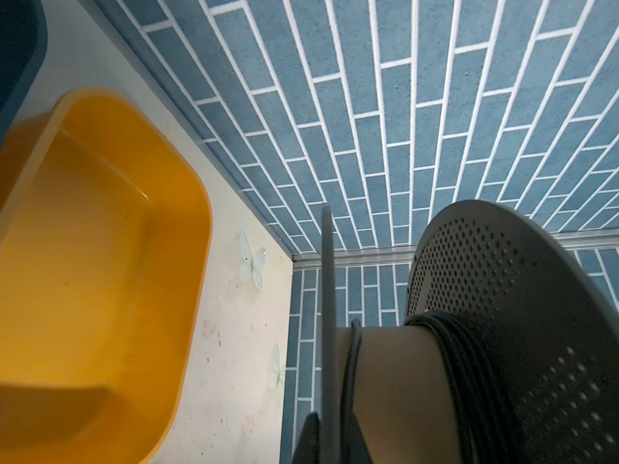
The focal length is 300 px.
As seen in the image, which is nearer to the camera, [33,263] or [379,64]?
[33,263]

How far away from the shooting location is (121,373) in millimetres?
280

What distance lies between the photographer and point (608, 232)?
25.20 inches

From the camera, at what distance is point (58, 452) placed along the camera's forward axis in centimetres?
22.2

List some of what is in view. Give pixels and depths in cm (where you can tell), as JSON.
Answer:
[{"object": "cord", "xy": [465, 376]}, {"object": "yellow tub", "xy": [69, 258], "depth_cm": 25.6}]

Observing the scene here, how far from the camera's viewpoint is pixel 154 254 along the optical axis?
331mm

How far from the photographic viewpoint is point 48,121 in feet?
0.636

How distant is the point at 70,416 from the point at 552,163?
66.9 centimetres

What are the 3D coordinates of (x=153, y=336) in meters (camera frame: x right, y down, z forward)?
(-0.146, 0.093, 0.294)

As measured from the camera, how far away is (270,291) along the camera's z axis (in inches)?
24.78

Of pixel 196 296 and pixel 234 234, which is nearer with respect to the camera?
pixel 196 296

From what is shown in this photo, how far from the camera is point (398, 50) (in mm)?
347

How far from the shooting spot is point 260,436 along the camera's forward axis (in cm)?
53.2

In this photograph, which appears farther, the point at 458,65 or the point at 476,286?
the point at 458,65

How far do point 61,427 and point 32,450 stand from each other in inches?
0.82

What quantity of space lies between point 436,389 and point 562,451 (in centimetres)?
4.1

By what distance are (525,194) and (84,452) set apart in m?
0.691

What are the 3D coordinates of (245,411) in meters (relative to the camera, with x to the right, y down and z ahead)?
(-0.103, 0.275, 0.494)
